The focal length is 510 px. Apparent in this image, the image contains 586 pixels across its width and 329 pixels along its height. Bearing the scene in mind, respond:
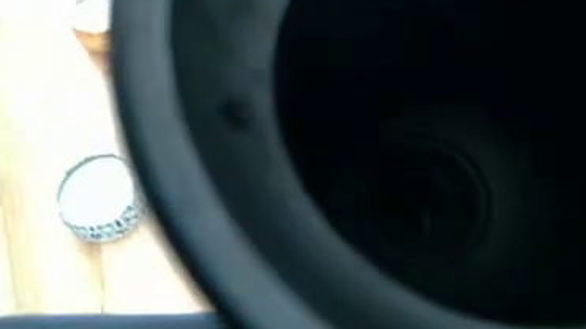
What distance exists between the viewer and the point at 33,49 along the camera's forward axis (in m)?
0.487

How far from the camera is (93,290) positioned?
0.380 m

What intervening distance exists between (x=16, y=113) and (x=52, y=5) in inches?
5.02

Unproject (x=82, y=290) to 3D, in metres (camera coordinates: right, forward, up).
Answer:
(-0.147, 0.380, -0.087)

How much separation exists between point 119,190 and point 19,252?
88 millimetres

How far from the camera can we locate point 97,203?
0.378 meters

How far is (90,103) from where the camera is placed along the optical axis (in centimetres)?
45.7

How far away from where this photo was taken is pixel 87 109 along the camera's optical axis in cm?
45.3

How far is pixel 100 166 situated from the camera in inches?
15.47

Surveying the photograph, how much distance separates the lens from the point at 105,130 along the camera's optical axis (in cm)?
44.3

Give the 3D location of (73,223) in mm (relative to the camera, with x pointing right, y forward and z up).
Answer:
(-151, 372, -40)

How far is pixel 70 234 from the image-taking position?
0.400 m

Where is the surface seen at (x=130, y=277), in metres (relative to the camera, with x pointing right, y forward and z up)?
(-0.115, 0.383, -0.080)

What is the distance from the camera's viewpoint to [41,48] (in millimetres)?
488
